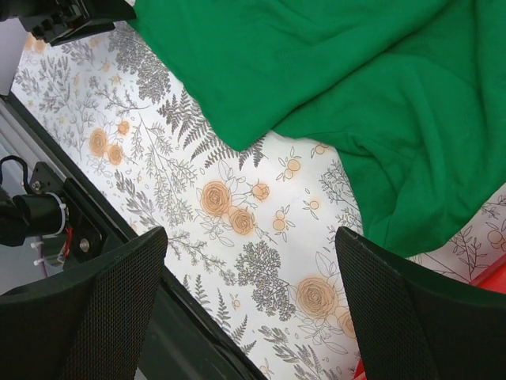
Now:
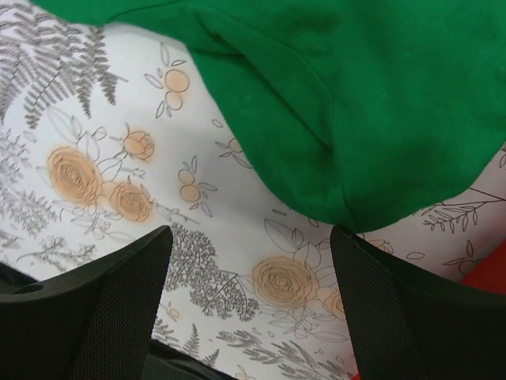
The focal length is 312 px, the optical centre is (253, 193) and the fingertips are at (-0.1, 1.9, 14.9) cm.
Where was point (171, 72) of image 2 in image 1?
[292, 160]
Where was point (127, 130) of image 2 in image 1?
[257, 181]
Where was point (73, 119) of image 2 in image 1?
[230, 169]
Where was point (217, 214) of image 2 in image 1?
[290, 241]
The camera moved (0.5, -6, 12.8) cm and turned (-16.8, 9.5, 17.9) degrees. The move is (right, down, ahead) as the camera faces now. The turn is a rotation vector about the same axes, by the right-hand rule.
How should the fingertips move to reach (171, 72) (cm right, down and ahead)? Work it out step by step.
In image 1: (292, 160)
Lens distortion: small
Without the rotation = (292, 160) rotated by (16.8, -9.5, -17.9) degrees = (214, 60)
Disparity in x = 214 - 171 = 43 px
Pixels from centre = 214 - 253 = -39 px
Depth = (focal length · move right - pixels from centre · move ahead) / disparity = (312 · 0.5 - (-39) · 12.8) / 43 = (156 - (-499.2)) / 43 = 655.2 / 43 = 15.2 cm
Right of the camera = (x - centre x) · depth / focal length = (171 - 253) · 15.2 / 312 = -4.0 cm
Down from the camera = (y - centre y) · depth / focal length = (72 - 193) · 15.2 / 312 = -5.9 cm
From the fingertips = (right, down, depth) - fingertips = (-4.0, -5.9, 15.2) - (-0.1, 1.9, 14.9) = (-3.9, -7.8, 0.3) cm
Between the fingers? no
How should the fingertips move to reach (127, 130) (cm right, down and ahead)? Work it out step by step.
In image 1: (257, 181)
Lens distortion: small
Without the rotation = (257, 181) rotated by (16.8, -9.5, -17.9) degrees = (185, 94)
Disparity in x = 185 - 127 = 58 px
Pixels from centre = 185 - 253 = -68 px
Depth = (focal length · move right - pixels from centre · move ahead) / disparity = (312 · 0.5 - (-68) · 12.8) / 58 = (156 - (-870.4)) / 58 = 1026.4 / 58 = 17.7 cm
Right of the camera = (x - centre x) · depth / focal length = (127 - 253) · 17.7 / 312 = -7.1 cm
Down from the camera = (y - centre y) · depth / focal length = (130 - 193) · 17.7 / 312 = -3.6 cm
From the fingertips = (right, down, depth) - fingertips = (-7.1, -3.6, 17.7) - (-0.1, 1.9, 14.9) = (-7.0, -5.5, 2.8) cm
Between the fingers? no
